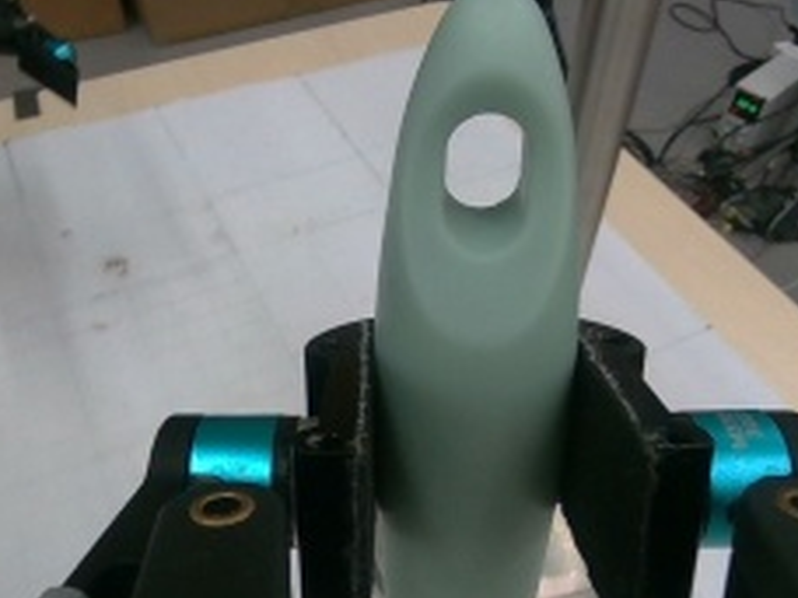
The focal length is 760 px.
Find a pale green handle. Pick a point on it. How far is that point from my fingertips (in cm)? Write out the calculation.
Where the fingertips would meet: pixel (447, 400), depth ≈ 11.2 cm
Pale green handle: pixel (477, 267), depth ≈ 8.0 cm
Forward = object depth - fingertip depth = 8.0 - 11.2 = -3.2 cm
Right of the fingertips ≈ 0.1 cm
Down from the fingertips ≈ -1.6 cm
Distance = sqrt(forward^2 + right^2 + down^2) = sqrt((-3.2)^2 + 0.1^2 + (-1.6)^2) = 3.6 cm
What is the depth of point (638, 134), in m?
1.749
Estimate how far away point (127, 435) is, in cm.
43.1
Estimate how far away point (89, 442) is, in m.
0.429
